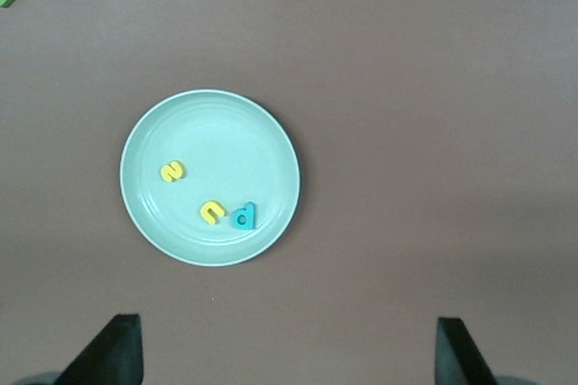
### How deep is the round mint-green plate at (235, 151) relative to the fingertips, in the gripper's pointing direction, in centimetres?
40.8

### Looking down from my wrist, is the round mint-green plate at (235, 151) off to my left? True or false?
true

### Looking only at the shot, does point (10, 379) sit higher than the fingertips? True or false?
false

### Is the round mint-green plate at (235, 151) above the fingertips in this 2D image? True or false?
true

